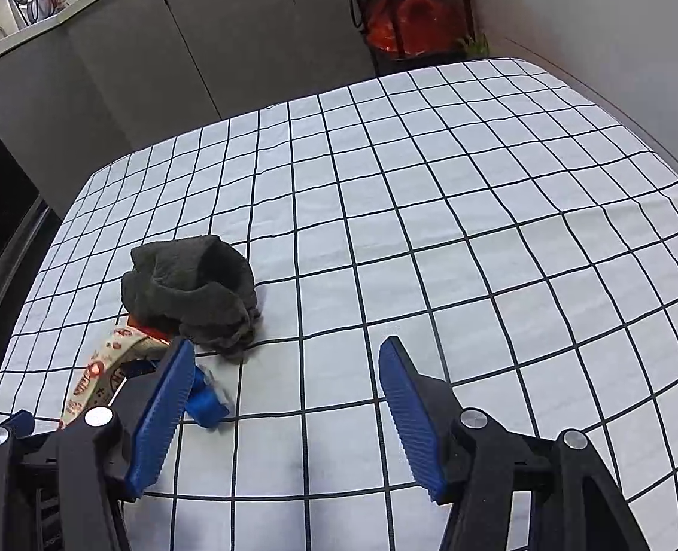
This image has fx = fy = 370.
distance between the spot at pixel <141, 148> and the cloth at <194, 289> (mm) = 1208
